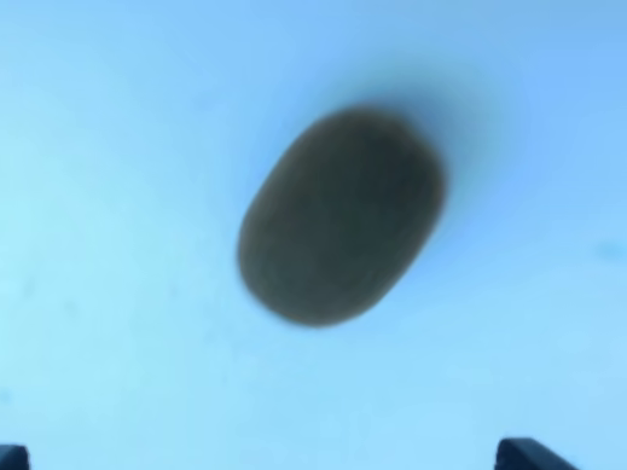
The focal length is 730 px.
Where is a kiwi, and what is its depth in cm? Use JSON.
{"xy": [344, 215], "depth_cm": 21.8}
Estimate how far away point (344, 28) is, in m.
0.241
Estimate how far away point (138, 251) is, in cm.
27.5
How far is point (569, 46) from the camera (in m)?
0.231
